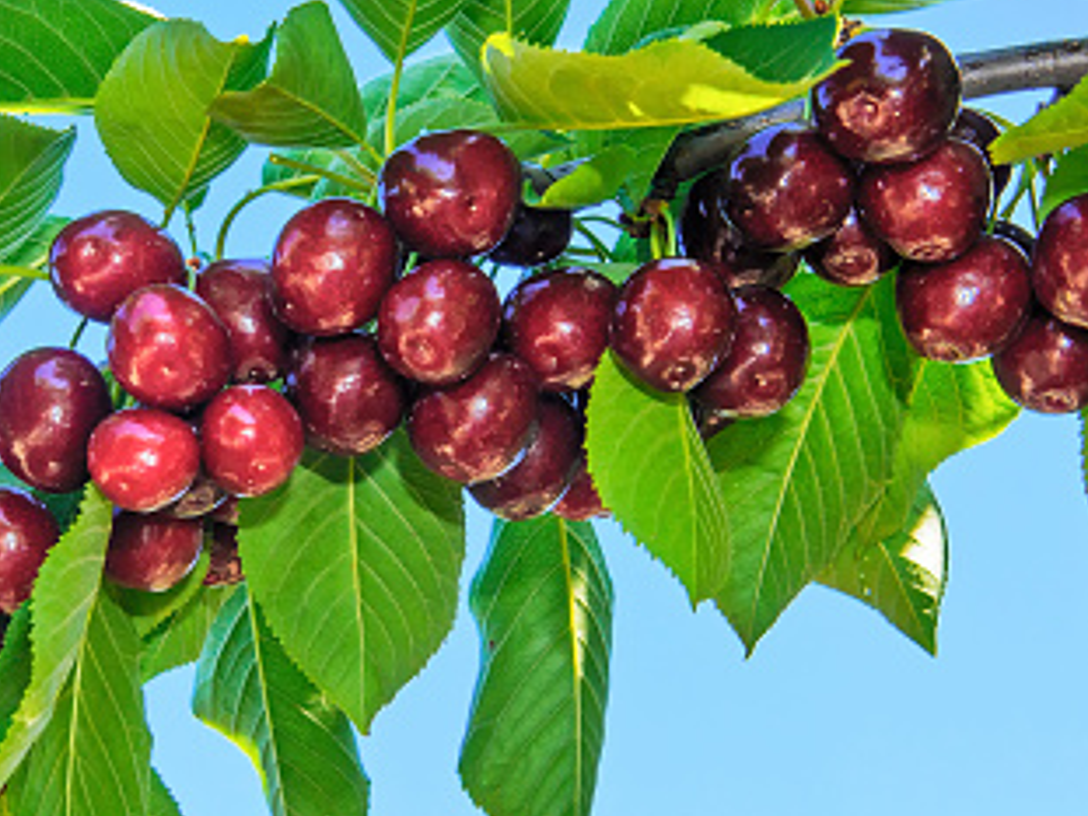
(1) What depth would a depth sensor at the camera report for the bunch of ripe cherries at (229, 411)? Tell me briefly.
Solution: The depth is 419 mm.
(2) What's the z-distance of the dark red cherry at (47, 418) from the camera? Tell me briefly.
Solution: Around 426 mm.
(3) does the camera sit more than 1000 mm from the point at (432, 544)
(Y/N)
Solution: N
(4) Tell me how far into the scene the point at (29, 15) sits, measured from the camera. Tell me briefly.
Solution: The camera is 463 mm from the point at (29, 15).
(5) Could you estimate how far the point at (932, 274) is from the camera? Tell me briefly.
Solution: Looks like 439 mm.
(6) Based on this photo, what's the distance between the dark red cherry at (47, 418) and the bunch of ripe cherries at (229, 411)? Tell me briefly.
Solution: They're about 31 mm apart.
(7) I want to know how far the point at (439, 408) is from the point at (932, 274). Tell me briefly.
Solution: ~88 mm
